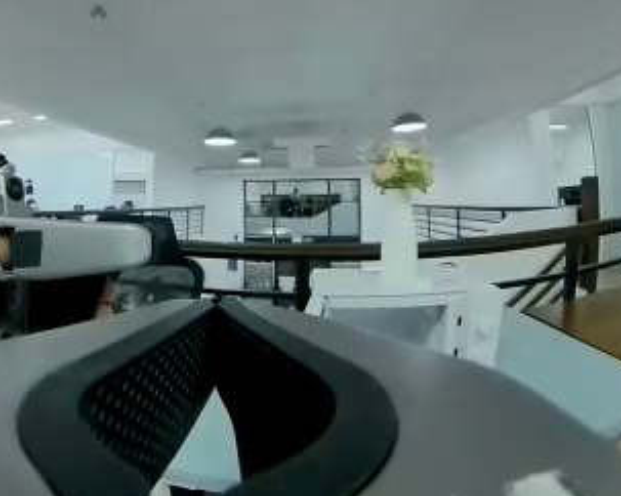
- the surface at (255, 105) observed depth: 197.4 in.
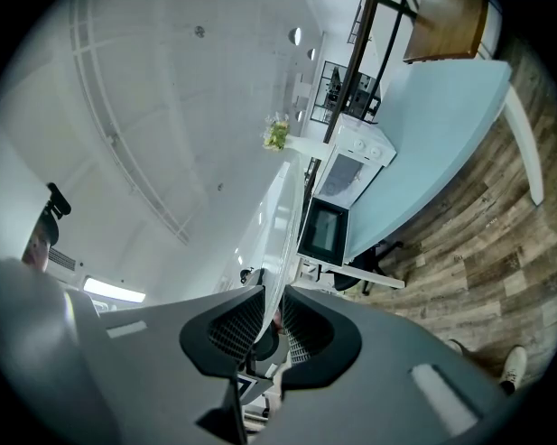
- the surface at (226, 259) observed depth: 154.3 in.
